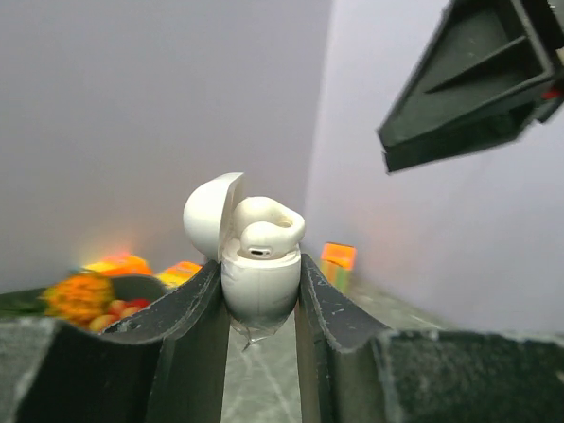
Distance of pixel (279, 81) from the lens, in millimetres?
878 millimetres
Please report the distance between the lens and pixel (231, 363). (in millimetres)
592 millimetres
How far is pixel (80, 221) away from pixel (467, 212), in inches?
29.7 inches
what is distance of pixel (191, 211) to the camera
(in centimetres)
10.7 centimetres
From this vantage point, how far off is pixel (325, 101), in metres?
0.960 metres
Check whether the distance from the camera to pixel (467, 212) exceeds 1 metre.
no
